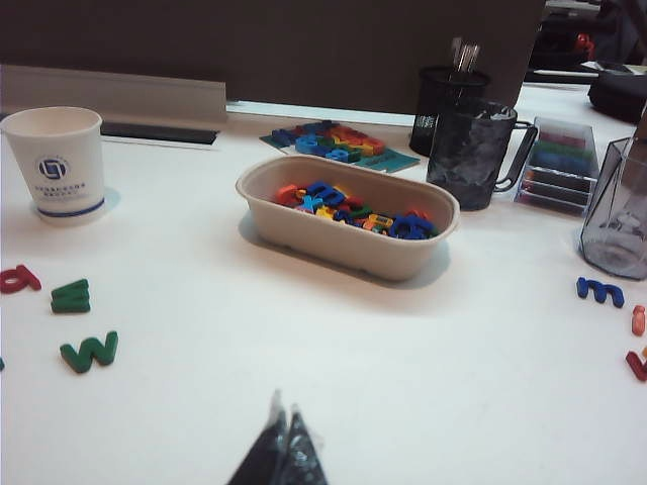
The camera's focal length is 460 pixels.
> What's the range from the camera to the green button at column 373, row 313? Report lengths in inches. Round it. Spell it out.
no green button visible
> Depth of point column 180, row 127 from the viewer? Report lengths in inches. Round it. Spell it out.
twenty-five inches
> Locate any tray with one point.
column 344, row 237
